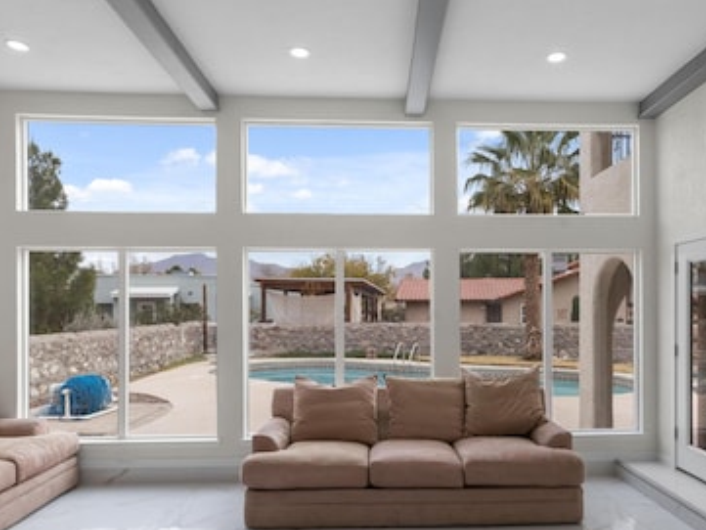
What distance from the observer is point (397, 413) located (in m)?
4.99

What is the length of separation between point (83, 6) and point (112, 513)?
340cm

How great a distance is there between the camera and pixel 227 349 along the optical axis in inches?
225

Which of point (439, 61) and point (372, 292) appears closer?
point (439, 61)

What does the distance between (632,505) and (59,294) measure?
5113mm

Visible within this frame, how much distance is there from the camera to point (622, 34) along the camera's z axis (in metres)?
4.35

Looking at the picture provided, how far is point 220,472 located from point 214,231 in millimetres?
2104

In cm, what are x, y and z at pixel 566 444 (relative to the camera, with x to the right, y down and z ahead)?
(153, 129, 438)

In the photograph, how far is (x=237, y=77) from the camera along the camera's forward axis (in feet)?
17.6

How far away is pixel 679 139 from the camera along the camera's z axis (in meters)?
5.20

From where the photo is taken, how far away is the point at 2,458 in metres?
4.45

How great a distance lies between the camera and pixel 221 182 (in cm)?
583

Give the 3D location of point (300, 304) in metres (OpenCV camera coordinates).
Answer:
(-0.47, 0.37, 5.88)

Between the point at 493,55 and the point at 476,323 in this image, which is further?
the point at 476,323

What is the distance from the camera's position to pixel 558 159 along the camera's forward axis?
5941 millimetres

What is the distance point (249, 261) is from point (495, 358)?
241 cm

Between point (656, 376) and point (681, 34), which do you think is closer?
point (681, 34)

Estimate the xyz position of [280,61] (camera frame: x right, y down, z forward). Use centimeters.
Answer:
(-53, -152, 503)

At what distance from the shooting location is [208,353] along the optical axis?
19.0ft

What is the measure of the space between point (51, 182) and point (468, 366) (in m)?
4.04

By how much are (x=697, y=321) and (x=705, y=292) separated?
0.26 m
